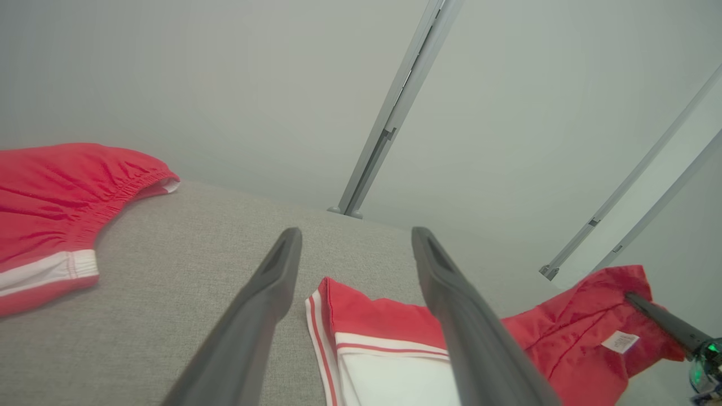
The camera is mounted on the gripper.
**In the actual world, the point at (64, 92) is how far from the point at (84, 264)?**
0.552 meters.

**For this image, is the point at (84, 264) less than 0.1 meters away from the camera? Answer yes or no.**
No.

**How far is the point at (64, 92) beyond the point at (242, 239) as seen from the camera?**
0.184 meters.

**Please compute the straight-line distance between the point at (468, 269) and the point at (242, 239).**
0.373 meters.

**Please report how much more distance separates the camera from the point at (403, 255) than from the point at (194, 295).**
0.203 meters.

